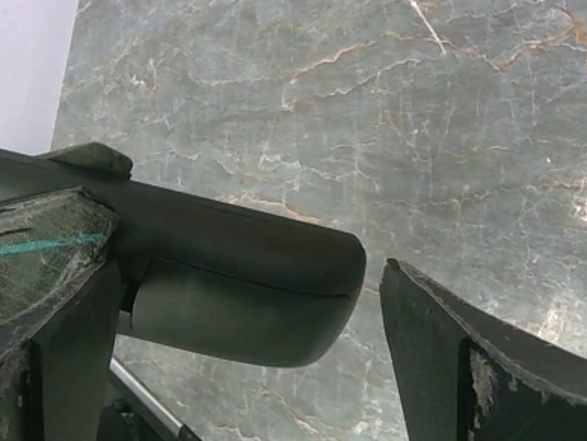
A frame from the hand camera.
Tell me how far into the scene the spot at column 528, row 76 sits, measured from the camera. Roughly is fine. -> 27 cm
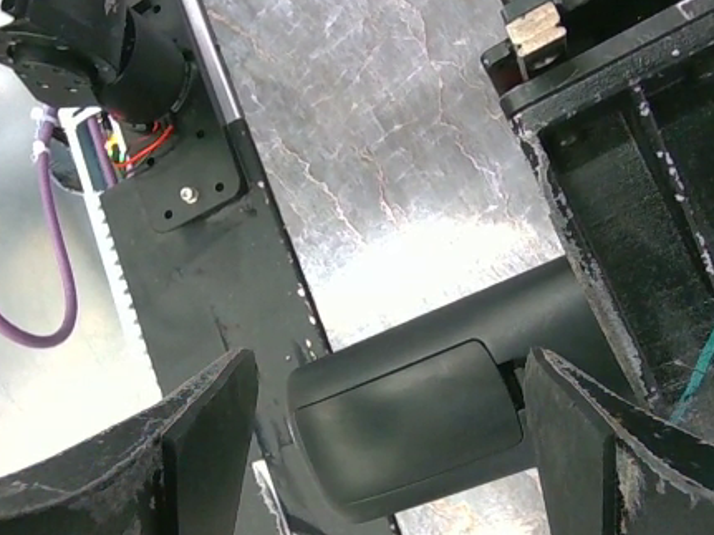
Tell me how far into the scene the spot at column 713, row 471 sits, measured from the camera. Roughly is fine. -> 8 cm
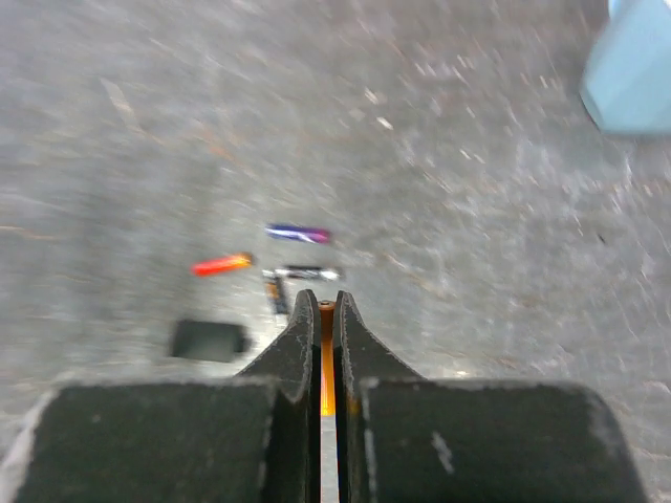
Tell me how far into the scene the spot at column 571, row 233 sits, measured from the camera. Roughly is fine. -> 27 cm
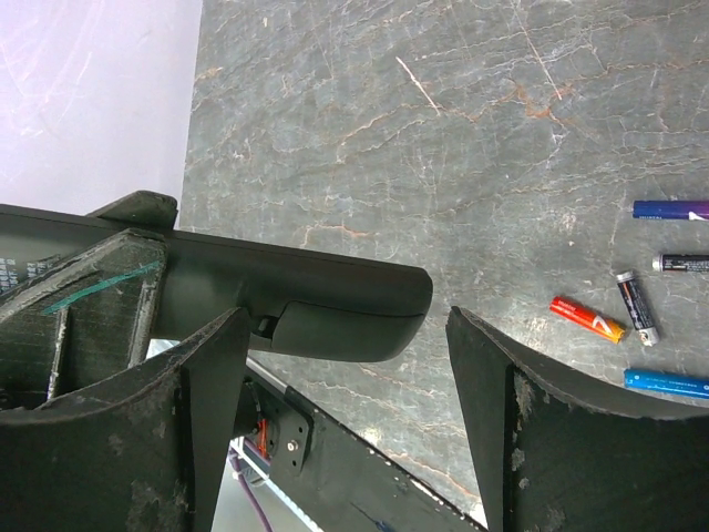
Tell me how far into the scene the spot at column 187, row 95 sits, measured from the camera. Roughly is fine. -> 60 cm
